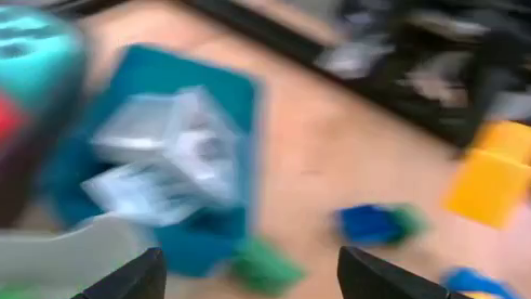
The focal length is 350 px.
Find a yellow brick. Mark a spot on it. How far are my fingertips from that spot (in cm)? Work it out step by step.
Where the fingertips would meet: at (249, 258), depth ~ 11.0 cm
Yellow brick: at (496, 181), depth ~ 19.2 cm
Ahead = object depth - fingertip depth = 19.2 - 11.0 = 8.2 cm
Right of the fingertips ~ 14.6 cm
Down from the fingertips ~ -2.8 cm
Distance = sqrt(ahead**2 + right**2 + down**2) = sqrt(8.2**2 + 14.6**2 + (-2.8)**2) = 17.0 cm
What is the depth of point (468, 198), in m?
0.197
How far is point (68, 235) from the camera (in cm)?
19.4
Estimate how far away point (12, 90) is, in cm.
22.4
